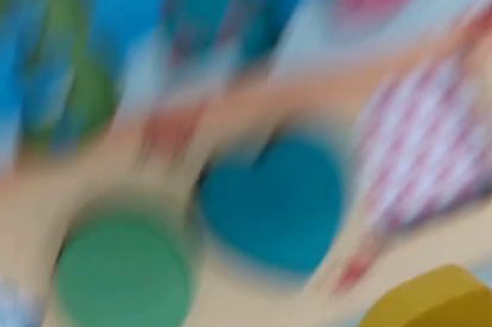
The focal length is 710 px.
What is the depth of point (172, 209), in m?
0.193
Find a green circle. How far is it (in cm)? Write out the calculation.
Location: (123, 280)
Opposite edges: (55, 278), (192, 278)
Span in pixels = 192 - 55 = 137 px
Physical span ≈ 3.6 cm
Depth = focal length · physical span / span in pixels = 710 · 3.6 / 137 = 18.7 cm
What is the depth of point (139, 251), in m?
0.190
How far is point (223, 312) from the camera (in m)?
0.196
